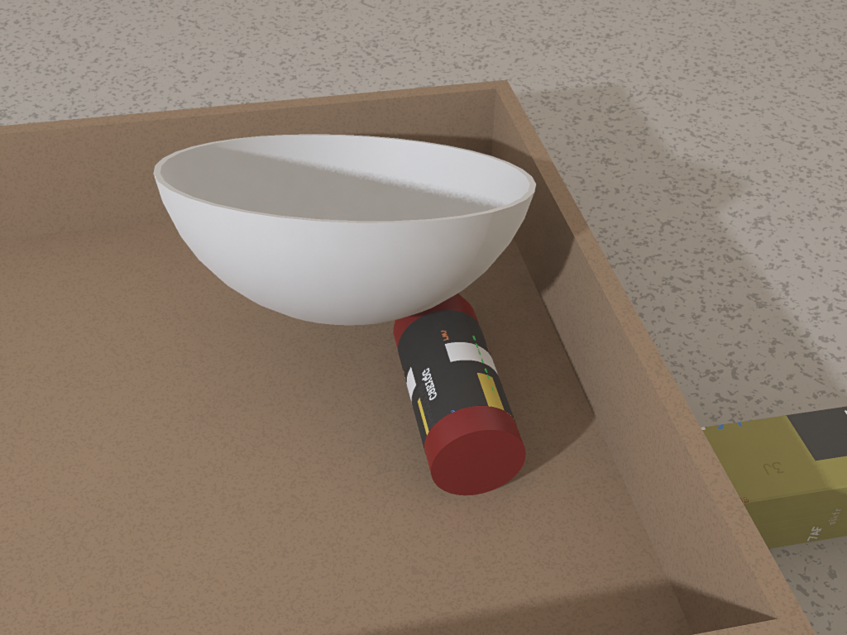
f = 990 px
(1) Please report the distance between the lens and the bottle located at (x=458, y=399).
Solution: That's 0.453 m.
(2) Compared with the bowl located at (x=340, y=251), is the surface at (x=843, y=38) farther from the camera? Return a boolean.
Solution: True
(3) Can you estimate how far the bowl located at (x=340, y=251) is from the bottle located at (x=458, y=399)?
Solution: roughly 0.095 m
